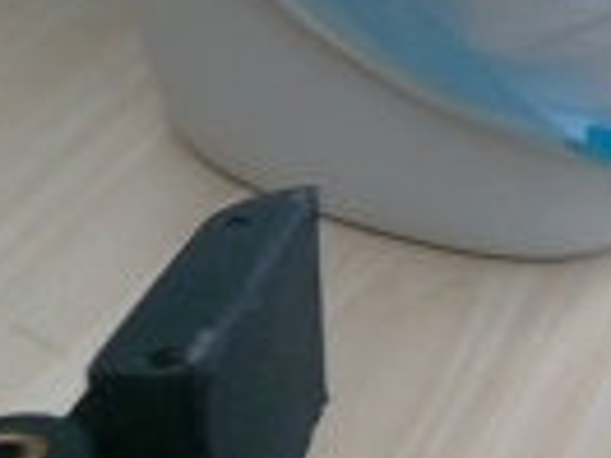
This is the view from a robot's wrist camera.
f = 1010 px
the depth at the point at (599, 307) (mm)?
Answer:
284 millimetres.
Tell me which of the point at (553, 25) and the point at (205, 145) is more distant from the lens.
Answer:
The point at (205, 145).
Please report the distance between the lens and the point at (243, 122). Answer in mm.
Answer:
298 millimetres.
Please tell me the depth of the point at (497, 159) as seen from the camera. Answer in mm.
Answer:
259 millimetres.
